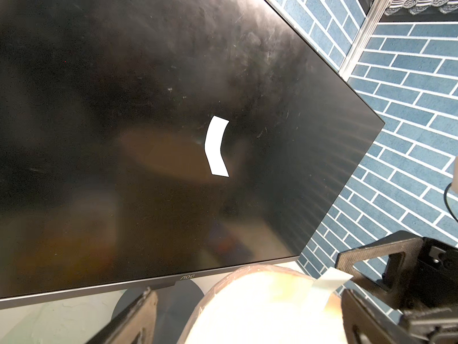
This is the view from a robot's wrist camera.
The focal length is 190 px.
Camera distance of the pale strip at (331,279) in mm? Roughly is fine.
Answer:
146 millimetres
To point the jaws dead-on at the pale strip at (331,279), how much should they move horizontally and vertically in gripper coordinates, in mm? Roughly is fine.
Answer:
right: 63 millimetres, down: 39 millimetres
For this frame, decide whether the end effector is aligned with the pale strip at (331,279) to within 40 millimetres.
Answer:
no
